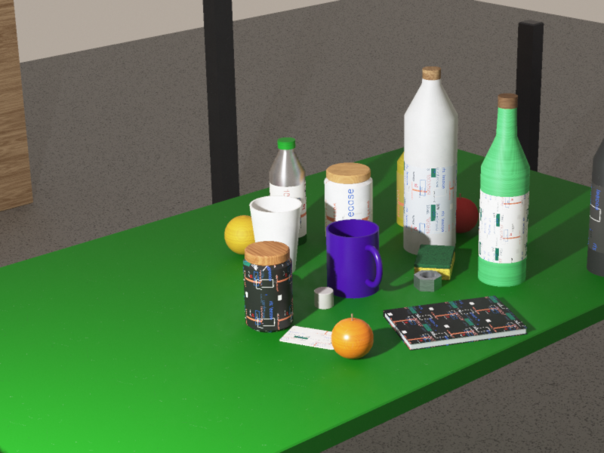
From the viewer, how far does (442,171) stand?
220.5 cm

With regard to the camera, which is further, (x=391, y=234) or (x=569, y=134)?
(x=569, y=134)

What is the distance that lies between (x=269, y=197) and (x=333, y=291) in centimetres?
23.1

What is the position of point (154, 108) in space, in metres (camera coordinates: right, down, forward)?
(-0.642, -0.514, 5.859)

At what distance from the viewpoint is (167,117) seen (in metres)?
5.720

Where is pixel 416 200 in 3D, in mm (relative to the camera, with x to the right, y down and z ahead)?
(189, -43, 2228)

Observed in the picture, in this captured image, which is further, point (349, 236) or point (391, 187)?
point (391, 187)

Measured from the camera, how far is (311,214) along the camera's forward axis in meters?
2.459

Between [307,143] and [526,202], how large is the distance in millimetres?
3265

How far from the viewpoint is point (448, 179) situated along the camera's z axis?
2.215m

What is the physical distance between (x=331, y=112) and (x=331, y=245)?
3.683m

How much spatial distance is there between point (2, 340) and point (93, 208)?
2.712 meters

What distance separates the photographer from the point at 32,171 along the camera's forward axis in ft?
16.611

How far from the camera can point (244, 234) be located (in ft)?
7.347

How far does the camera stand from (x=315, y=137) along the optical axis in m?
5.397

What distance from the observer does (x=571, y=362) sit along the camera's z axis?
11.432ft

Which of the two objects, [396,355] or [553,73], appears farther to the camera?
[553,73]
